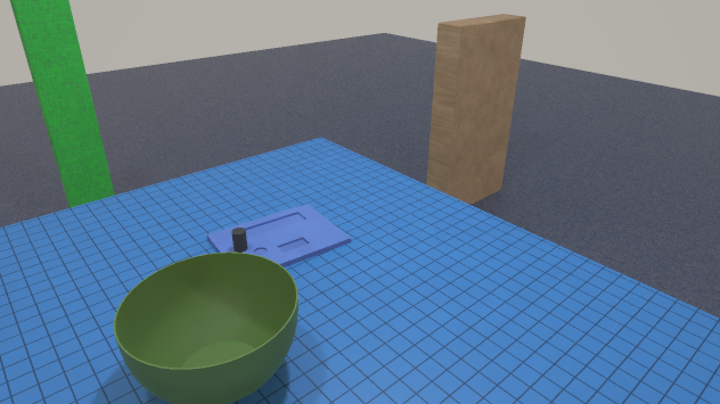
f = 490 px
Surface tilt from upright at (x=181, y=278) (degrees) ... 6°
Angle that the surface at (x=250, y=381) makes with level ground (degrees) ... 74°
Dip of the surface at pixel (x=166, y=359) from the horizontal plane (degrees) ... 45°
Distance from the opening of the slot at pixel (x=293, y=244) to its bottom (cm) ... 0.4 centimetres
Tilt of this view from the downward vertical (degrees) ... 62°
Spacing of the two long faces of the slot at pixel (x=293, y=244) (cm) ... 2.2 centimetres
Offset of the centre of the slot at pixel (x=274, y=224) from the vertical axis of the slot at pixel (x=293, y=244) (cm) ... 7.2 centimetres
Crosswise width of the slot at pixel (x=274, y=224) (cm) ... 3.1 centimetres
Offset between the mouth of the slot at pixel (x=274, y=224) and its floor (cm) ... 0.4 centimetres
